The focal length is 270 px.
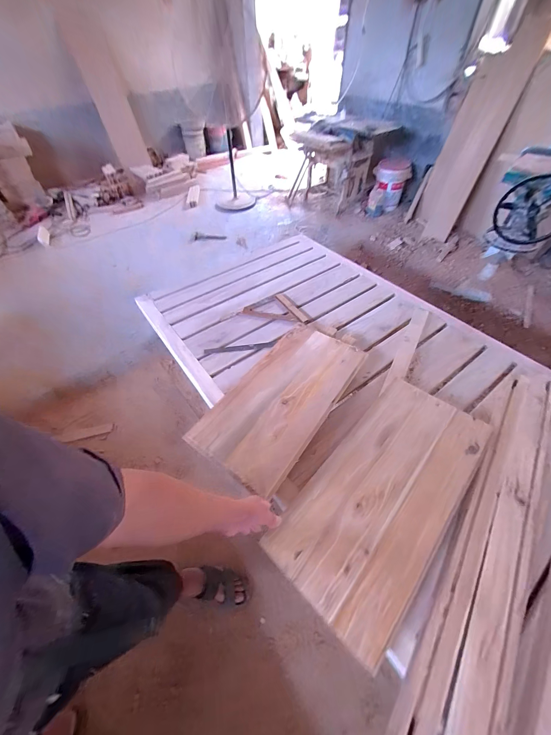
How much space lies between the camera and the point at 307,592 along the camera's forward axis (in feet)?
1.878

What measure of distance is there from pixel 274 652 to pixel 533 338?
2.205m

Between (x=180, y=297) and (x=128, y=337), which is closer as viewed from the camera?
(x=180, y=297)

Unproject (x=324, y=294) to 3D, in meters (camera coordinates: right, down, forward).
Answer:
(0.237, -0.349, 1.305)

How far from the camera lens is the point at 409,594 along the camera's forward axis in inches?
22.26

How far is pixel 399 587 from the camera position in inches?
22.40

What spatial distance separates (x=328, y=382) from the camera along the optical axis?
35.13 inches

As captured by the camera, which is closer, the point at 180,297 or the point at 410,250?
the point at 180,297

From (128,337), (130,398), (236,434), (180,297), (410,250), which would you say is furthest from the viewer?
(410,250)

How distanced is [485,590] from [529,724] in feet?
0.585

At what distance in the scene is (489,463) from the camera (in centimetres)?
71.8

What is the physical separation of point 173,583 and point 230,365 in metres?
0.664

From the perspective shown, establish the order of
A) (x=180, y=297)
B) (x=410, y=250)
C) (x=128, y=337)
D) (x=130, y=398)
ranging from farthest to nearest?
(x=410, y=250) > (x=128, y=337) > (x=130, y=398) > (x=180, y=297)

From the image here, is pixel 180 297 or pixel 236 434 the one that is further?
pixel 180 297

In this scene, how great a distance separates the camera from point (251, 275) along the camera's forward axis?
4.753 ft

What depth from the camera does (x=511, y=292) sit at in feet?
6.220

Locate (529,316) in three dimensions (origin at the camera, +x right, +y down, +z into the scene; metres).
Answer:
(1.683, -0.340, 1.801)

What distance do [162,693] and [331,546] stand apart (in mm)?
803

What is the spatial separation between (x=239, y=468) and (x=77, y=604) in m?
0.375

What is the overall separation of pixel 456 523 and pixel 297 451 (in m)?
0.405

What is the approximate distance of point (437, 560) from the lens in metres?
0.606

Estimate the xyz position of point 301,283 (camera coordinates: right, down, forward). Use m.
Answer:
(0.131, -0.424, 1.379)

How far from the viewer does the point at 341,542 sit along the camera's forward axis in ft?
2.042
